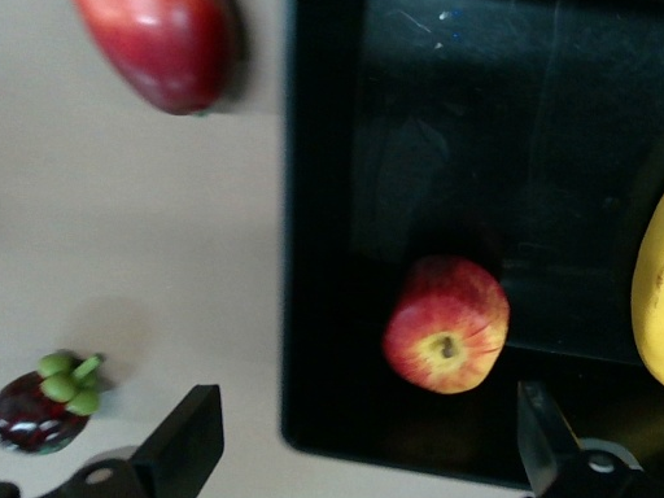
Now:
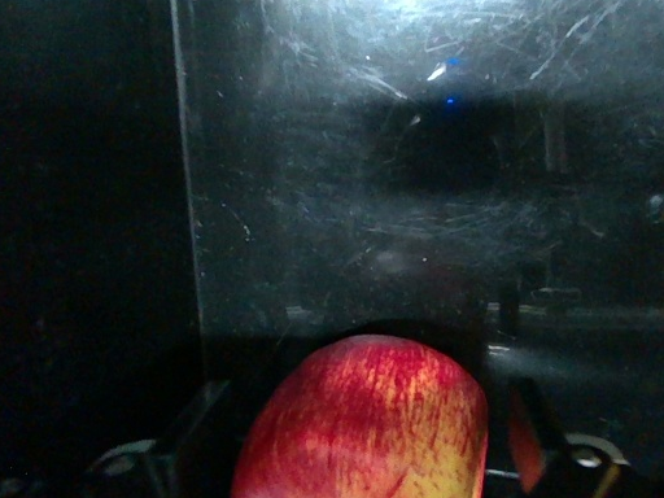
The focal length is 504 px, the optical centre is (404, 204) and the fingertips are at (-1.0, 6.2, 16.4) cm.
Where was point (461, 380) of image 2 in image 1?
[503, 294]
